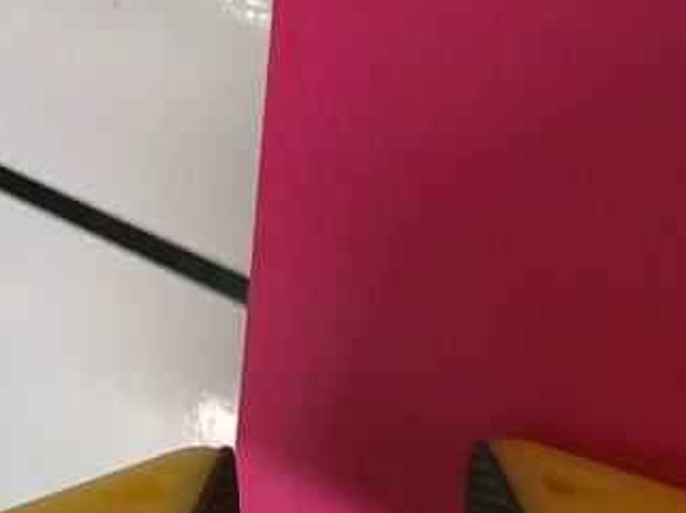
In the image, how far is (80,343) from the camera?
121 millimetres

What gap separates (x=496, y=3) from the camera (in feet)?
0.287

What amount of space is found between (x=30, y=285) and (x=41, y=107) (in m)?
0.026

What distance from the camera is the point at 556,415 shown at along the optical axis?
9.3 cm

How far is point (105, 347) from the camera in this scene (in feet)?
0.392

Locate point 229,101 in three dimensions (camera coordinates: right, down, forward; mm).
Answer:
(-14, -20, 106)

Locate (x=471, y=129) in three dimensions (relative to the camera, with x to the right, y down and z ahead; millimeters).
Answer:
(14, -14, 91)

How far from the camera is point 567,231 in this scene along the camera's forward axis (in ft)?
0.291

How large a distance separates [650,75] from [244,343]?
0.059 metres

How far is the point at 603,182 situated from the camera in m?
0.086

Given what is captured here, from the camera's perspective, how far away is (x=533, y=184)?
0.293 feet

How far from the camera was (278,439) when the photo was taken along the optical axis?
0.360ft

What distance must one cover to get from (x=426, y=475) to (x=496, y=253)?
0.028 meters

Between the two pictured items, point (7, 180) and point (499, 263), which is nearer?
point (499, 263)

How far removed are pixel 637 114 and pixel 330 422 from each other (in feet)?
0.168

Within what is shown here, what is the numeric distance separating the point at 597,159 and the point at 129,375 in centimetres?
7.0

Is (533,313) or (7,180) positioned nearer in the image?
(533,313)

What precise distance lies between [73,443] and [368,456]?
47 mm

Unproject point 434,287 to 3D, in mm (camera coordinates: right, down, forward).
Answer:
(10, 3, 96)

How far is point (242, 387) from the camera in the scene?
0.111 meters
